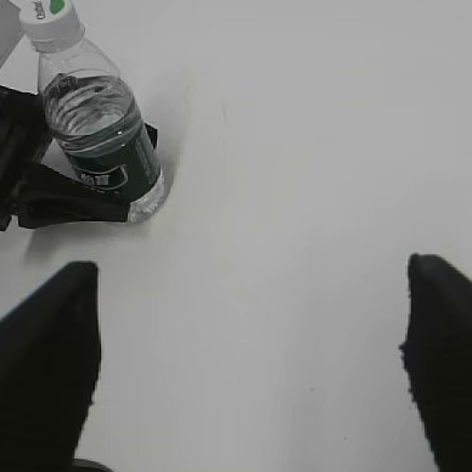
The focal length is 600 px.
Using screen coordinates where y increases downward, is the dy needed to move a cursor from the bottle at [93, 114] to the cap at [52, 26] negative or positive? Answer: negative
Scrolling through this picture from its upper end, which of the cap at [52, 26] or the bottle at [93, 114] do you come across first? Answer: the cap
